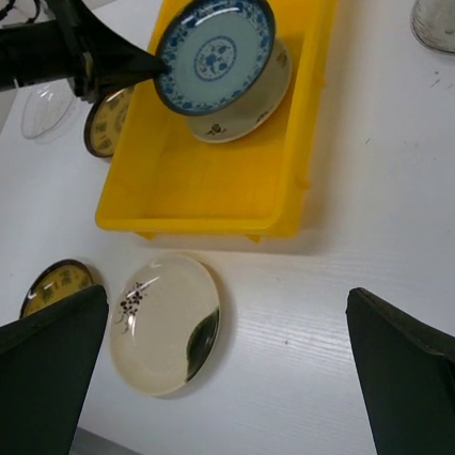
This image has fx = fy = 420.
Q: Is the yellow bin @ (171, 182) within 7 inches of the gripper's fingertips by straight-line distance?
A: no
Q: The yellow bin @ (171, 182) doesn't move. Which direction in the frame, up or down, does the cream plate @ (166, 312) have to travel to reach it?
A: up
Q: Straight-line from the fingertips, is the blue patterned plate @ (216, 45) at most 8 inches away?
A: no
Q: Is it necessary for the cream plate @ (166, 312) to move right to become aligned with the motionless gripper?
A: yes
